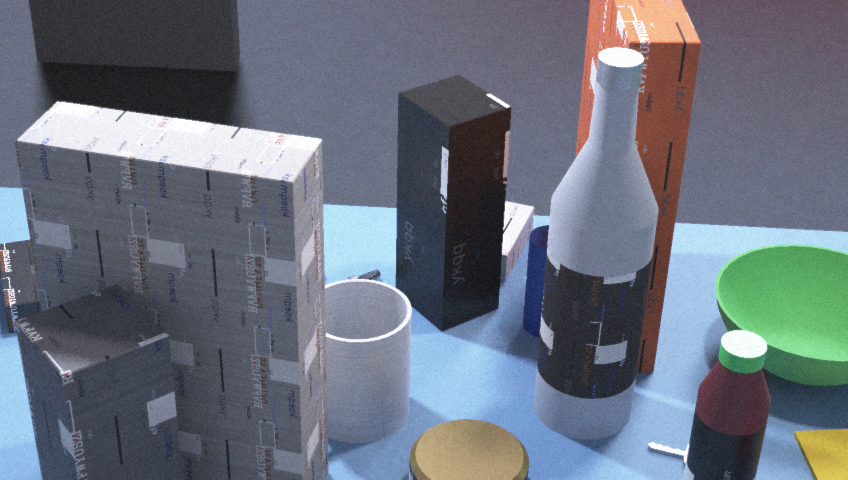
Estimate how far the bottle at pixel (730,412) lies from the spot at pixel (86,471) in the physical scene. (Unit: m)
0.418
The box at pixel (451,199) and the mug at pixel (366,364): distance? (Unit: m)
0.166
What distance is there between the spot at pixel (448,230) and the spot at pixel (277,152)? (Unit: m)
0.286
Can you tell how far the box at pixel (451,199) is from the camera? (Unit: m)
1.086
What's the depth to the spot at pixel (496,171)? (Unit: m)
1.102
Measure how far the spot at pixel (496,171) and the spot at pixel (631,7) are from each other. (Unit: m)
0.178
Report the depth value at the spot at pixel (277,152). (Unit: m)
0.840
